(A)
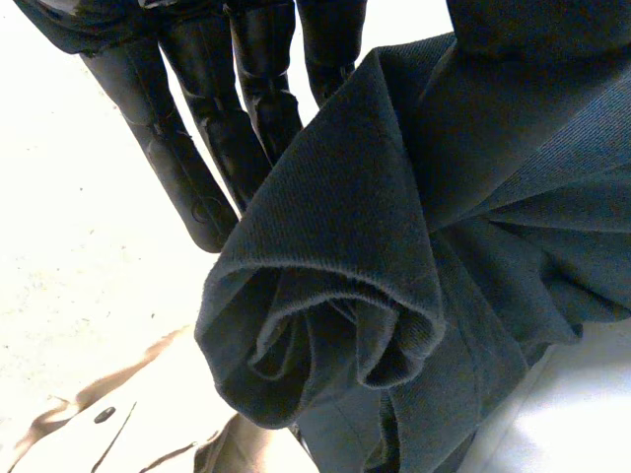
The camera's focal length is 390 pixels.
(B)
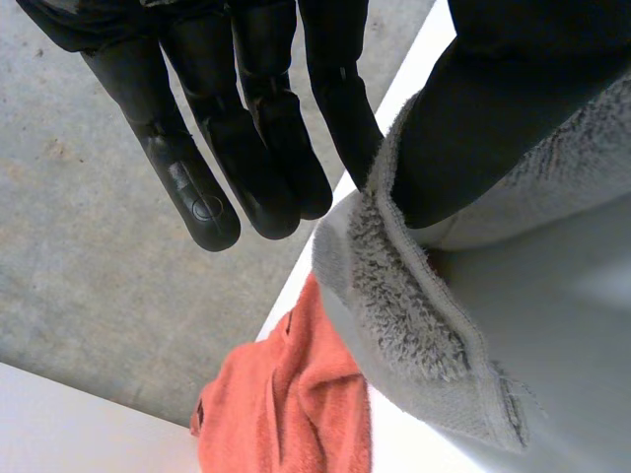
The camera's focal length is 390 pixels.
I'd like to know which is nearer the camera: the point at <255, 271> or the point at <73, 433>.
the point at <73, 433>

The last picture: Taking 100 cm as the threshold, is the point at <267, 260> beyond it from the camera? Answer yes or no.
no

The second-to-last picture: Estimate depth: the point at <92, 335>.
roughly 60.6 cm

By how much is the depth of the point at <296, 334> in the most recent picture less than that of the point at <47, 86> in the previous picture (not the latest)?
17.4 cm

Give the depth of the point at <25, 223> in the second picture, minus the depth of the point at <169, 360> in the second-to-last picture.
24.0 cm

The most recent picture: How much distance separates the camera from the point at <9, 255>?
roughly 57.2 cm

